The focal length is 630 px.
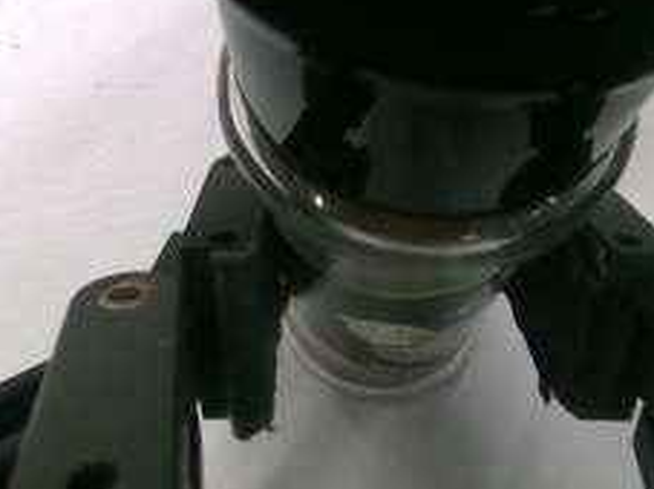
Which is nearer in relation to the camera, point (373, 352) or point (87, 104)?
point (373, 352)

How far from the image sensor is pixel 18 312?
0.446ft

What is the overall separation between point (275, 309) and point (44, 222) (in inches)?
3.63

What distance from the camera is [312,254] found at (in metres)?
0.065

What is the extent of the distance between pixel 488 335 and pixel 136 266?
7.8 cm

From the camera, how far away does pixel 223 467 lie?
0.121m

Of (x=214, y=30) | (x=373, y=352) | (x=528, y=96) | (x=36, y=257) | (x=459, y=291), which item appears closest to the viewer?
(x=528, y=96)

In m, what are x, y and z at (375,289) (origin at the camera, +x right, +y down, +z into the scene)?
(0.005, 0.005, 0.064)

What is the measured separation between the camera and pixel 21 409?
0.185 feet

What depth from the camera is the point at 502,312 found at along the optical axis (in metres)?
0.132

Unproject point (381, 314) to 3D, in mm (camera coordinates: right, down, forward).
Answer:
(6, 8, 72)

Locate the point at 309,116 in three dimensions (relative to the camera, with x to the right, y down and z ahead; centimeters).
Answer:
(-0.1, -0.9, 4.4)

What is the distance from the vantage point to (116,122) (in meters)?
0.155

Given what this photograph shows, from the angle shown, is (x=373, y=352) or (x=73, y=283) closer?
(x=373, y=352)

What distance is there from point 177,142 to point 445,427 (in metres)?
0.090

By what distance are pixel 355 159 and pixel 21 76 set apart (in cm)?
14.3

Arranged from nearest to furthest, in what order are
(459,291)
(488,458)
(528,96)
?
(528,96)
(459,291)
(488,458)

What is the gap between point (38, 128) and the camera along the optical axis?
15.5 centimetres

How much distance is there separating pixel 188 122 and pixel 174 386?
116 millimetres

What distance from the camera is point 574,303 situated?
0.068m

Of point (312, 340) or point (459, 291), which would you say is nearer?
point (459, 291)

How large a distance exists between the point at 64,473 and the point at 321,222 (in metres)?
0.028

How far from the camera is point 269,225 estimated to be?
73mm
